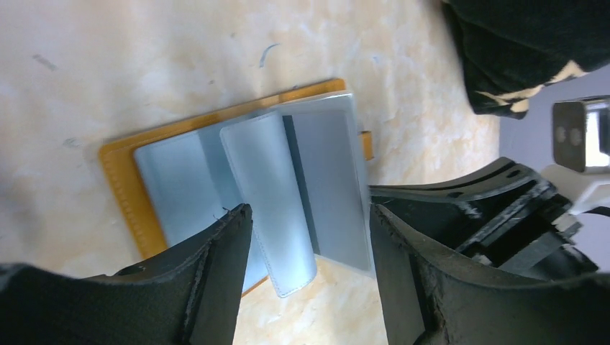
**Which one's nearer, pixel (211, 26) or pixel (336, 284)?**
pixel (211, 26)

**Please estimate how far pixel (238, 296) lies from pixel (295, 247). [inches] Number only.**
2.1

**Ranking pixel (238, 296) and pixel (295, 247) by distance from the camera, which comes out farther?**
pixel (295, 247)

**What depth would a depth sensor at the camera report for pixel (428, 24), in inches? Number only.**
12.0

**Please tell me the depth of pixel (442, 50) as seen from the camera. [inches] Number only.**
12.9

**Tell me the distance from the camera to pixel (236, 99). [inches] Number only.**
6.8

